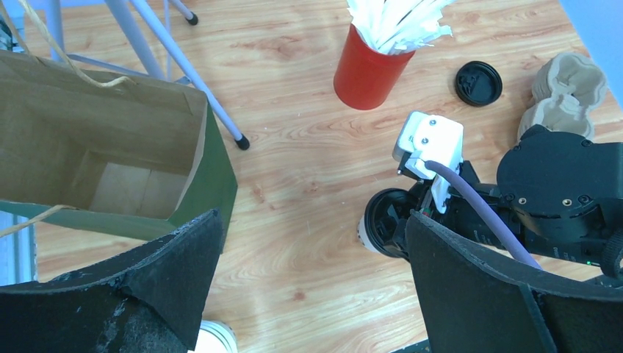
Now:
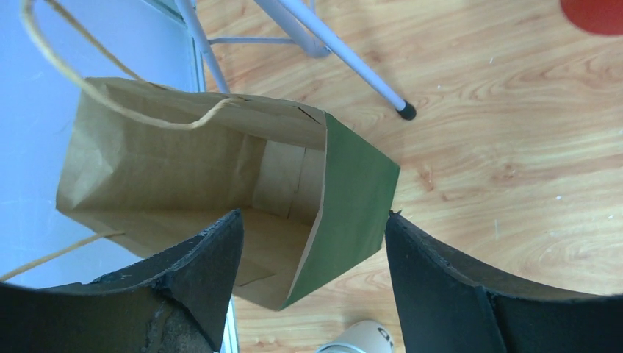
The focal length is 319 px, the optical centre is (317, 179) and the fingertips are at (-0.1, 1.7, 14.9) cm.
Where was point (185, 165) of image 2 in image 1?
[21, 161]
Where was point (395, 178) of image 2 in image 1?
[234, 194]
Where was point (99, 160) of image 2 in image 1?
out of view
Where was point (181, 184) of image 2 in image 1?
[11, 182]
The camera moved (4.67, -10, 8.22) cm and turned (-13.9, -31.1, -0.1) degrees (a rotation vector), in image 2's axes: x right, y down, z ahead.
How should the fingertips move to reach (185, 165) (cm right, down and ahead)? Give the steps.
Same point in image 1: (21, 161)
Lens distortion: small
Without the rotation = (21, 161) rotated by (13.9, 31.1, 0.1) degrees = (246, 94)
Parallax in y = 94 - 165 = -71 px
Pixels from centre = 94 - 179 = -85 px
Depth = (focal length * move down - pixels from centre * move ahead) / parallax = (319 * (-10) - (-85) * 8.22) / (-71) = (-3190 - (-698.7)) / (-71) = -2491.3 / (-71) = 35.1 cm
Right of the camera = (x - centre x) * depth / focal length = (185 - 317) * 35.1 / 319 = -14.5 cm
Down from the camera = (y - centre y) * depth / focal length = (165 - 179) * 35.1 / 319 = -1.5 cm
From the fingertips = (right, down, depth) - fingertips = (-14.5, -1.5, 35.1) - (-0.1, 1.7, 14.9) = (-14.4, -3.2, 20.2) cm
Would closing now pinch that exact spot? no
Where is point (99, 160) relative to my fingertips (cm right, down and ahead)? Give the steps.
Same point in image 1: out of view, so can't triangulate
Depth by eye ≈ 26.9 cm
Right of the camera ≈ -18.6 cm
Down from the camera ≈ -1.6 cm
From the fingertips = (right, down, depth) - fingertips = (-18.6, -1.6, 26.9) - (-0.1, 1.7, 14.9) = (-18.5, -3.3, 12.0) cm
Would closing now pinch that exact spot? no
